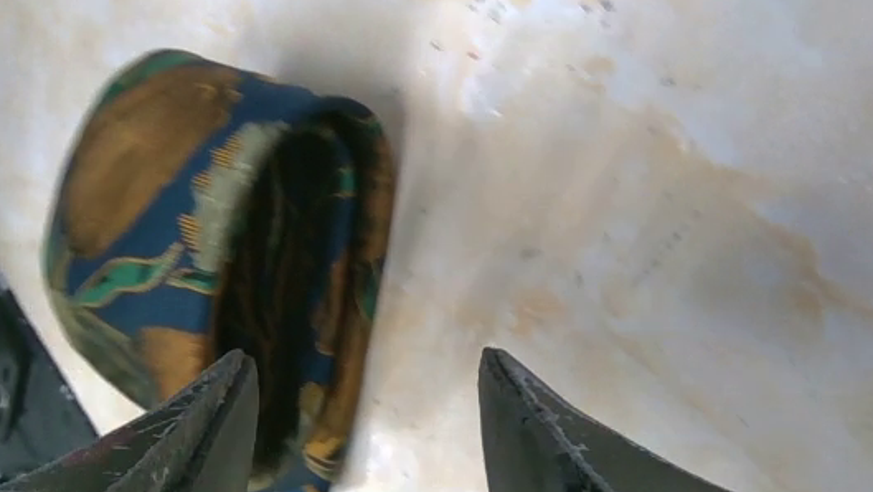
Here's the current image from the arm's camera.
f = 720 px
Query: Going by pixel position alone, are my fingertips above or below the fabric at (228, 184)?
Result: below
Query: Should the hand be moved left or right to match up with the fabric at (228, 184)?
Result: left
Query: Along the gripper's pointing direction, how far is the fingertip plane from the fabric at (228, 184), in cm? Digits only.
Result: 3.8
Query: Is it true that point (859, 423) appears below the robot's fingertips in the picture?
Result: yes
